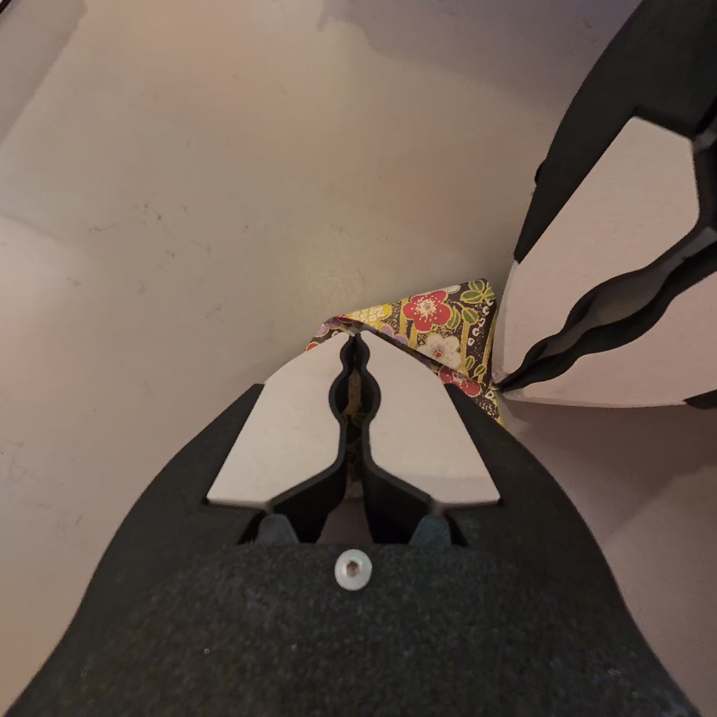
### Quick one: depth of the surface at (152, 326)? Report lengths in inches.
approximately 6 inches

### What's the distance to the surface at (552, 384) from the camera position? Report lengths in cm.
approximately 11 centimeters

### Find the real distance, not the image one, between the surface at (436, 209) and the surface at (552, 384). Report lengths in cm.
approximately 10 centimeters

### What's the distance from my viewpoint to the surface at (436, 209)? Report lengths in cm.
approximately 15 centimeters

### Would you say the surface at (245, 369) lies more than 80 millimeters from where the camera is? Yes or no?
yes

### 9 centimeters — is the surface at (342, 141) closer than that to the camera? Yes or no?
no

